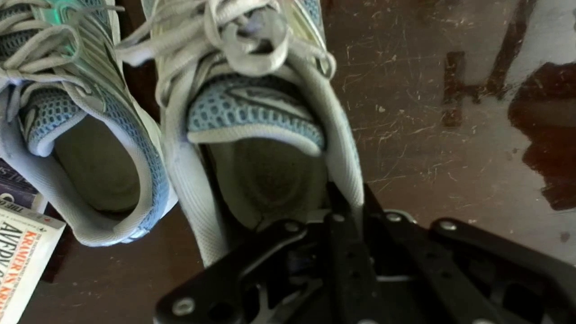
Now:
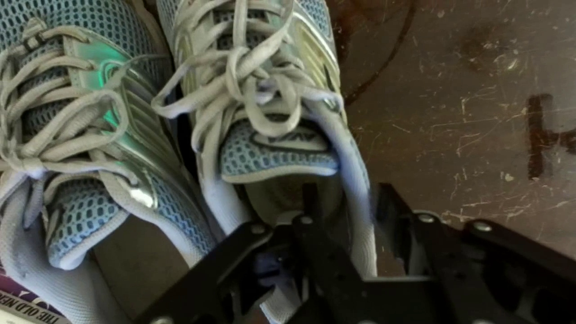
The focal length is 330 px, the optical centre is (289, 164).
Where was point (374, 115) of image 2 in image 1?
hidden
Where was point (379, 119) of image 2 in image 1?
hidden
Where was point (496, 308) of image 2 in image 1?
on the gripper
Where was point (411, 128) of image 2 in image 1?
hidden
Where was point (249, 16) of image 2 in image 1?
out of view
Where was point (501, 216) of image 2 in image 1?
[375, 138]
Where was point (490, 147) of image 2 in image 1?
[368, 85]
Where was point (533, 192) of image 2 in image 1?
[399, 121]
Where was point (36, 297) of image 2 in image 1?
[3, 193]
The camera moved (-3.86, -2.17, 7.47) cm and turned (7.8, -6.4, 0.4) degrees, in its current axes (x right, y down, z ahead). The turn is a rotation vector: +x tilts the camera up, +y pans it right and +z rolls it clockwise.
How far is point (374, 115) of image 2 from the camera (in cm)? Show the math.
In image 1: hidden, so can't triangulate
Depth: about 24.5 cm
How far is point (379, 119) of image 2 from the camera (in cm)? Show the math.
In image 1: hidden, so can't triangulate
Depth: about 24.6 cm
